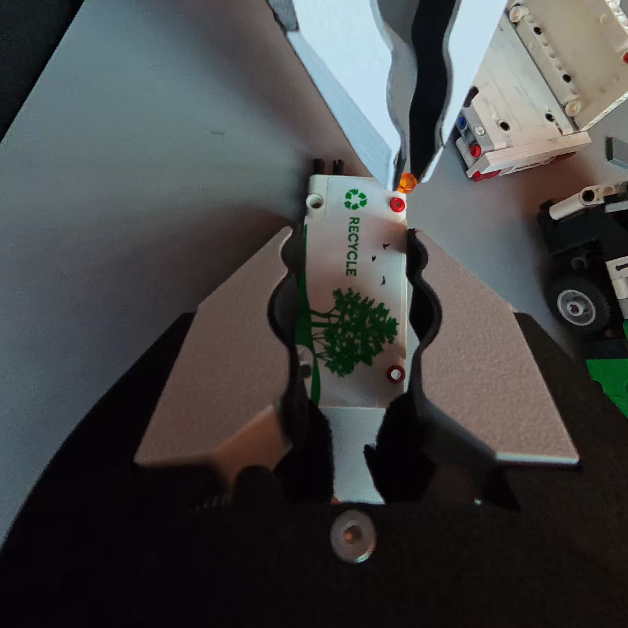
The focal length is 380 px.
What's the depth to the grey table at column 112, row 133? Measure in millimetres. -> 143
Give the depth of the white panel at column 355, row 290 relative to the camera. Measure in millimetres. -> 140
Camera-to-surface at column 41, row 49 range? Measure in millimetres. -> 139
Less than 300 millimetres between the lens and the surface at column 462, row 235? Yes or no? -> Yes
How far into the scene is the surface at column 211, row 71, counting from the camera? Measure in millimetres. -> 153
